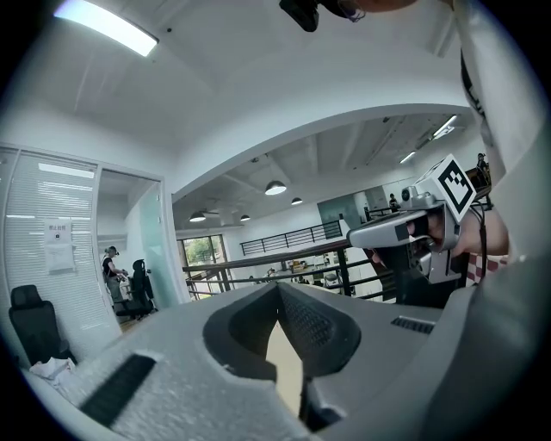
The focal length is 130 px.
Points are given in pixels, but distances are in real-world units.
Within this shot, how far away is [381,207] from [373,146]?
11.015ft

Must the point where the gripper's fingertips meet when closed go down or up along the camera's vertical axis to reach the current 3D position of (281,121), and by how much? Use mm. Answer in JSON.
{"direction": "up", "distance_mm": 1063}

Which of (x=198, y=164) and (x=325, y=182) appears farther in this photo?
(x=325, y=182)

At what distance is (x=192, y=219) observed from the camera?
3658mm

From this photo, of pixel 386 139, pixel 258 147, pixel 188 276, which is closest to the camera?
pixel 258 147

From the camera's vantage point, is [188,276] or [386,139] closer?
[386,139]

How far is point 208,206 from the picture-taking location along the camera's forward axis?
5.300m

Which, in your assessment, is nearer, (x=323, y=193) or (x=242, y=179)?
(x=242, y=179)

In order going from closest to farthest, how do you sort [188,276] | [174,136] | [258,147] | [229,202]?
1. [258,147]
2. [174,136]
3. [188,276]
4. [229,202]

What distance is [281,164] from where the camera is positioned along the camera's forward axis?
4778 mm

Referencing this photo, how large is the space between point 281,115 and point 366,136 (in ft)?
14.621

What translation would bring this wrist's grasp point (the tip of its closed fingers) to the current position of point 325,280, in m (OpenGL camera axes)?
(2.543, -3.072, -5.938)

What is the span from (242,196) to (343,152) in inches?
201.04

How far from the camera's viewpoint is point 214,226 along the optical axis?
5556 mm

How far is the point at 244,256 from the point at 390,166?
401.07 inches

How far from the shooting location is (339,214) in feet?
21.634

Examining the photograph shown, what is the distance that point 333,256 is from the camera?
6806 millimetres

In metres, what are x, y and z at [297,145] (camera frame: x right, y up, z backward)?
(0.690, 2.354, -3.815)

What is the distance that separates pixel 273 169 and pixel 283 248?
4.362 m

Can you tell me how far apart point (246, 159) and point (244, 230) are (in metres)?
6.724

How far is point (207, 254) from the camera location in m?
6.072

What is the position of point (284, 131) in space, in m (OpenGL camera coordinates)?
(0.086, 0.878, -1.149)

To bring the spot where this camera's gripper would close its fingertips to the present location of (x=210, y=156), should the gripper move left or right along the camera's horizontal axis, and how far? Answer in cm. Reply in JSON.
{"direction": "left", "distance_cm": 84.7}

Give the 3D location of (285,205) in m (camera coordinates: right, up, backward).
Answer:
(0.519, 0.763, -7.058)

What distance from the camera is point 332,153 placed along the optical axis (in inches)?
182.56

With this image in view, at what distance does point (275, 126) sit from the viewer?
1.180 meters

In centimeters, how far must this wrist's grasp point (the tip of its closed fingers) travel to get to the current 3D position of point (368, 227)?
12.4
